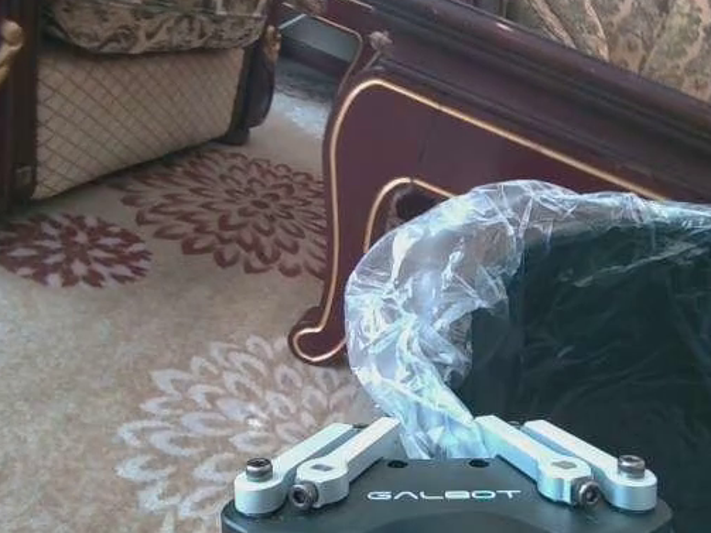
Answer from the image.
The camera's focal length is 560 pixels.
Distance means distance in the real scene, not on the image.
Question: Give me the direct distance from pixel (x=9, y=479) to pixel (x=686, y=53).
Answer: 237.3 centimeters

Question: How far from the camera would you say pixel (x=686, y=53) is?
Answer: Roughly 201.4 centimeters from the viewpoint.

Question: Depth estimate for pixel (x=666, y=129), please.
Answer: Around 55.1 centimeters.

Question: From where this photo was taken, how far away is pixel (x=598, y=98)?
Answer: Estimated at 55.5 centimeters.

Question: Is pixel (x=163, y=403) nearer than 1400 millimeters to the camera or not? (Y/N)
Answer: Y.

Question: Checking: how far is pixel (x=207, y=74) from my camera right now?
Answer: Close to 118.8 centimeters.

